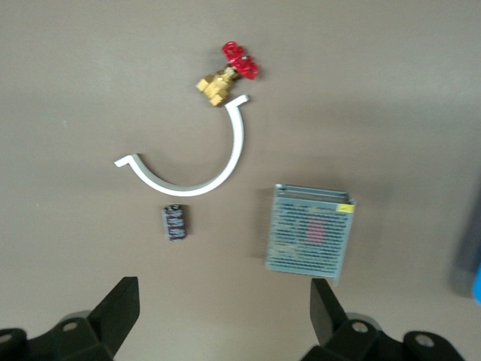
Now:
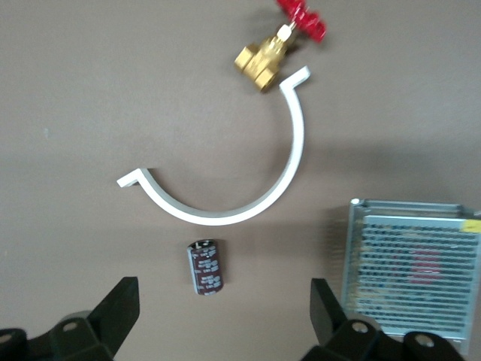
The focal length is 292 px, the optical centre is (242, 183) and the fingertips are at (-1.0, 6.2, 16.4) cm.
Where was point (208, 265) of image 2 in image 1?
[176, 222]
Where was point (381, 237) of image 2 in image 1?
[292, 211]
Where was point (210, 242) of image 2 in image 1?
[179, 207]
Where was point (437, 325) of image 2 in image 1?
[321, 268]
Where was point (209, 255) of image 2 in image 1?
[177, 215]
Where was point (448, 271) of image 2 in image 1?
[328, 235]
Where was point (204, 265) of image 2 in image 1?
[173, 221]
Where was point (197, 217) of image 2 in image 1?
[170, 190]
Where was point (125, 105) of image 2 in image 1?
[120, 108]
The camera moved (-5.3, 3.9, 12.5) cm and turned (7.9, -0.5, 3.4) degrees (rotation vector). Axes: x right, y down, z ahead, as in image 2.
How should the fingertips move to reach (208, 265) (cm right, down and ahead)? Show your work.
In image 1: (176, 222)
Lens distortion: small
Corrected for the turn = (176, 222) rotated by (-7.9, 0.5, -3.4) degrees = (180, 268)
Shift in x = 180 - 208 = -28 px
Pixels from centre = 180 - 242 = -62 px
Depth = (focal length · move right - pixels from centre · move ahead) / shift = (292 · (-5.3) - (-62) · 12.5) / (-28) = (-1547.6 - (-775)) / (-28) = -772.6 / (-28) = 27.6 cm
Right of the camera = (x - centre x) · depth / focal length = (208 - 242) · 27.6 / 292 = -3.2 cm
Down from the camera = (y - centre y) · depth / focal length = (265 - 183) · 27.6 / 292 = 7.8 cm
Offset = (right, down, depth) - fingertips = (-3.2, 7.8, 27.6) - (-1.0, 6.2, 16.4) = (-2.2, 1.6, 11.2) cm
Between the fingers? no
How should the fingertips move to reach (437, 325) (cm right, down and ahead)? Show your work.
In image 1: (321, 268)
Lens distortion: small
Corrected for the turn = (321, 268) rotated by (-7.9, 0.5, -3.4) degrees = (334, 309)
Shift in x = 334 - 437 = -103 px
Pixels from centre = 334 - 242 = 92 px
Depth = (focal length · move right - pixels from centre · move ahead) / shift = (292 · (-5.3) - 92 · 12.5) / (-103) = (-1547.6 - 1150) / (-103) = -2697.6 / (-103) = 26.2 cm
Right of the camera = (x - centre x) · depth / focal length = (437 - 242) · 26.2 / 292 = 17.5 cm
Down from the camera = (y - centre y) · depth / focal length = (325 - 183) · 26.2 / 292 = 12.7 cm
Offset = (right, down, depth) - fingertips = (17.5, 12.7, 26.2) - (-1.0, 6.2, 16.4) = (18.5, 6.5, 9.8) cm
Between the fingers? no
